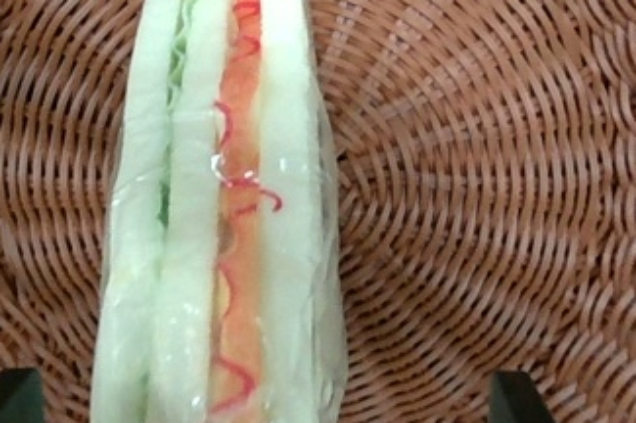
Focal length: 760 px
Prompt: How far must I translate sideways so my jaws align with the sandwich located at [222, 247]?
Response: left: 1.2 cm

Prompt: What is the reddish-brown wicker basket located at [558, 49]'s position relative to the fingertips, in the tool frame?
Response: right: 8.9 cm, up: 6.6 cm and forward: 9.8 cm

Prompt: Where does the sandwich located at [222, 247] lie vertically with respect to the gripper's line of approach, according to the wrist camera?
Response: up: 2.6 cm

Prompt: Along the approach axis only, how far from the fingertips to the sandwich located at [222, 247]?
Response: about 1.4 cm

